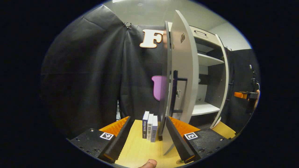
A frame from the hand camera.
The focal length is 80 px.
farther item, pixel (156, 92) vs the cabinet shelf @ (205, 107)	pixel (156, 92)
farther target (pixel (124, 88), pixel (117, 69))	pixel (124, 88)
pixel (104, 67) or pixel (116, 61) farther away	pixel (116, 61)
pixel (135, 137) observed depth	51.2 cm
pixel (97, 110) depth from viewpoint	40.6 cm
